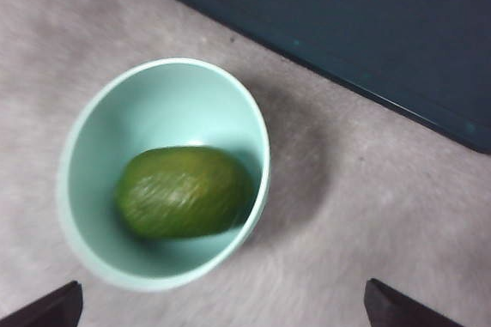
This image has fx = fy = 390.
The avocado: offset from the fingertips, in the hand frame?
left 0.8 inches, up 0.2 inches, forward 3.1 inches
